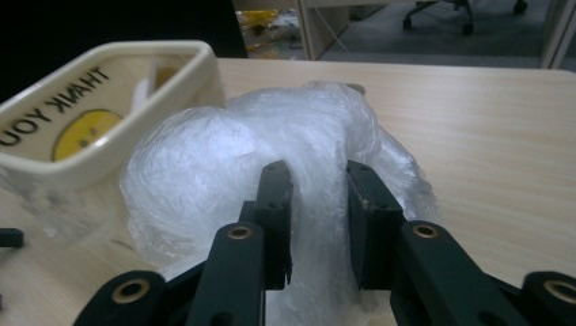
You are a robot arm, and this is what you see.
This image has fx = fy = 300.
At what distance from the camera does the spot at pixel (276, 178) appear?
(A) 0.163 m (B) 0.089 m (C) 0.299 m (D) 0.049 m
B
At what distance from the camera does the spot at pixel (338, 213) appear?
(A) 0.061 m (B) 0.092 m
B
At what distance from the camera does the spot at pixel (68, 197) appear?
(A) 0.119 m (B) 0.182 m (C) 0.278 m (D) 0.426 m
B
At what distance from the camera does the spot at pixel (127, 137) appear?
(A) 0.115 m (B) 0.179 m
B
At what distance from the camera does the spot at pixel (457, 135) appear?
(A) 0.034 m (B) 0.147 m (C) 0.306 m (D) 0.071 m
C
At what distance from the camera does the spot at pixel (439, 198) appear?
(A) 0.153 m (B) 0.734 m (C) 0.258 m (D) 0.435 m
C
